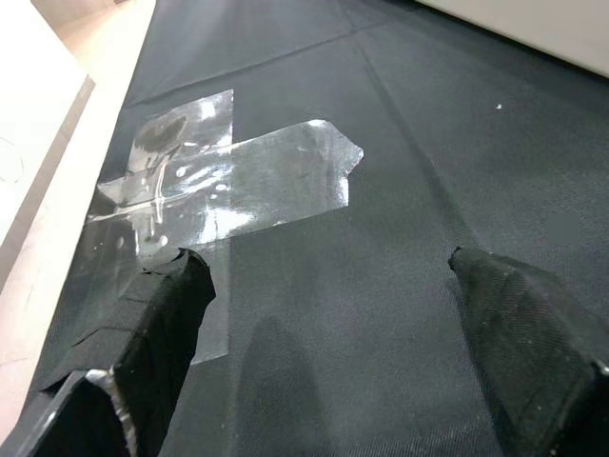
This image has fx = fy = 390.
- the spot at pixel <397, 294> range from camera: 0.126 m.
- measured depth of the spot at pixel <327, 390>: 0.114 m.
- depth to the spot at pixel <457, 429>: 0.099 m.
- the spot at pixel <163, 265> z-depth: 0.089 m.
